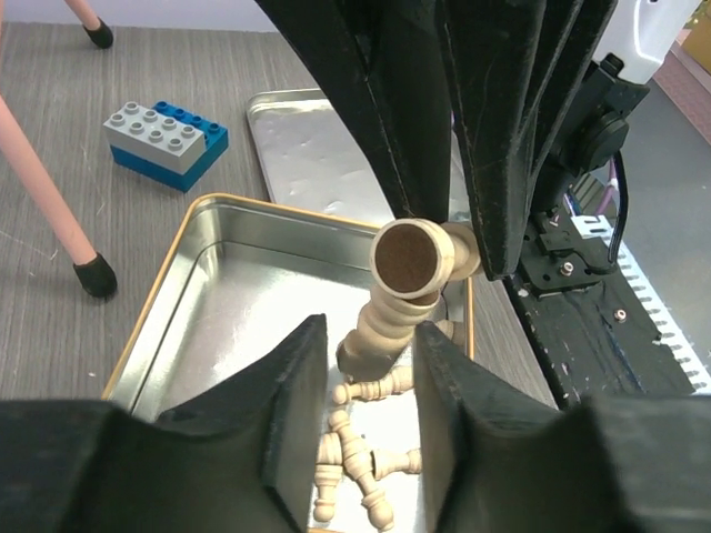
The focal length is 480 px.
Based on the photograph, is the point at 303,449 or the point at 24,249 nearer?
the point at 303,449

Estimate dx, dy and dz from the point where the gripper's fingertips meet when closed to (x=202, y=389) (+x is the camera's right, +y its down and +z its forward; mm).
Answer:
(-95, 55, 144)

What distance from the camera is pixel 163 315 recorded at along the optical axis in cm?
29.6

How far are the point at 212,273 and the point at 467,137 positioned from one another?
272mm

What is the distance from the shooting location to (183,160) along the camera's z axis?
14.18 inches

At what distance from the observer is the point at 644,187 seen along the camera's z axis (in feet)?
1.547

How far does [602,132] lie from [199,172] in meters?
0.300

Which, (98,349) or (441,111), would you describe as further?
(98,349)

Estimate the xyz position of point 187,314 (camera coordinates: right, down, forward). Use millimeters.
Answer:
(-110, 32, 319)

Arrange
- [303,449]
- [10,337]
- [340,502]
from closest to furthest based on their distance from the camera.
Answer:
[303,449] → [340,502] → [10,337]

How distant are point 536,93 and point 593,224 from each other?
1.234 feet

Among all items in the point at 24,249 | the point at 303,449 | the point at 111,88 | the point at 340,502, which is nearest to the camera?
the point at 303,449

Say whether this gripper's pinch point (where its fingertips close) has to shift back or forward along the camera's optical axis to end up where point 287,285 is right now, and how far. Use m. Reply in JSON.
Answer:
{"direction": "forward", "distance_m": 0.194}

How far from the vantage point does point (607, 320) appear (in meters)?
0.366

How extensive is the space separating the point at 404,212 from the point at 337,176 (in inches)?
11.77

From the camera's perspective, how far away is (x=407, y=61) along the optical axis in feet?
0.358

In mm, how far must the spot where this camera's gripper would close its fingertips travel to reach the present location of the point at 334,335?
179

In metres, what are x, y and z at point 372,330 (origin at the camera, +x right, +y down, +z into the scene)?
(0.005, 0.016, 0.121)

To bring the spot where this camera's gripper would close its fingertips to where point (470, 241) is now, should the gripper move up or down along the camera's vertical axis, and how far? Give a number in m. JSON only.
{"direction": "up", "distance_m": 0.025}

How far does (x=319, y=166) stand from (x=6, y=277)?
23.8 centimetres

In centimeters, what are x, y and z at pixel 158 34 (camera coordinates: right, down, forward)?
(-20.0, -23.5, 49.4)

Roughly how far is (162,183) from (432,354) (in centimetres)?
33.5

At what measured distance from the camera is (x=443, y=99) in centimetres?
12.2

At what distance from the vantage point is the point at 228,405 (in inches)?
3.13

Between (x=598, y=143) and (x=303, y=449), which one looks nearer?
(x=303, y=449)

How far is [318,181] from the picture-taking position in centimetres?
40.7

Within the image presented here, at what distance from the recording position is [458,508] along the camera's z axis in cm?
6.5
